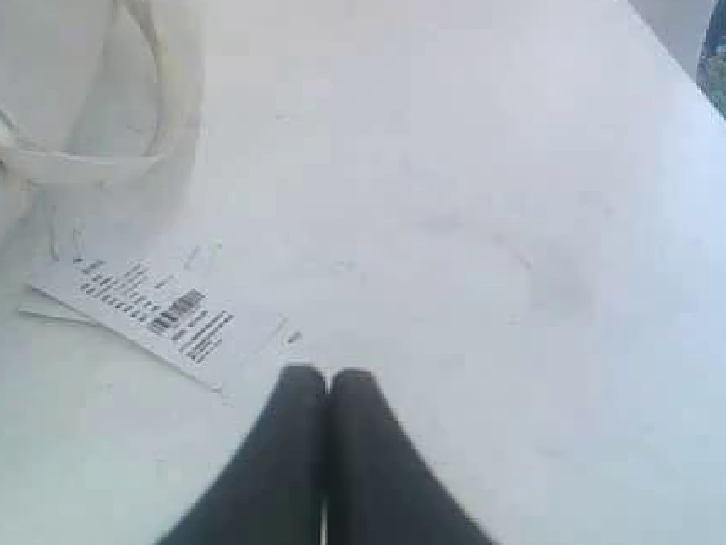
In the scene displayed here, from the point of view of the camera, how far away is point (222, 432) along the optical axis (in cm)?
32.0

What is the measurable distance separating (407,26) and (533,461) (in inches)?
15.80

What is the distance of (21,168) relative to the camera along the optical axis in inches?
12.32

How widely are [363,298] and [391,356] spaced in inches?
1.48

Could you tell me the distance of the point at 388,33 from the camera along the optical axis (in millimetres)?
612

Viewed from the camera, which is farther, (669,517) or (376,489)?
(669,517)

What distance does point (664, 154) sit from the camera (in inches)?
19.41

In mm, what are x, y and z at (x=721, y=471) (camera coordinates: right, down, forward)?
(130, 72, 318)

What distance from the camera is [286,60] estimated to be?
569 millimetres

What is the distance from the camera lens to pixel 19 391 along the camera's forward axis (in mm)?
331

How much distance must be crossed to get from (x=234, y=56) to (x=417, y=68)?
128 mm

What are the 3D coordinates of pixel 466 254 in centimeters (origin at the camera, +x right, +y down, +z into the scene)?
(5.0, -0.9, 41.1)

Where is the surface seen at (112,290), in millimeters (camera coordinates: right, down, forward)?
(-114, 8, 379)

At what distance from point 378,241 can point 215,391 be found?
12.2 cm

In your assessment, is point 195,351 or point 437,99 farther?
point 437,99

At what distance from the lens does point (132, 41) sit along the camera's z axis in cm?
58.2

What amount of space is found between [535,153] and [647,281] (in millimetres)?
118

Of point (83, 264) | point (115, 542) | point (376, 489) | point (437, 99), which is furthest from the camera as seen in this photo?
point (437, 99)

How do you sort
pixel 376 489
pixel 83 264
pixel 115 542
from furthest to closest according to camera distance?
pixel 83 264, pixel 115 542, pixel 376 489

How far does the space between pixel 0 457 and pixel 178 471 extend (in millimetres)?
66

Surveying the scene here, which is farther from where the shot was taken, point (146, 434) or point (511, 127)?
point (511, 127)

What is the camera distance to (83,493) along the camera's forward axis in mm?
297

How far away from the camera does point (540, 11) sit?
656mm
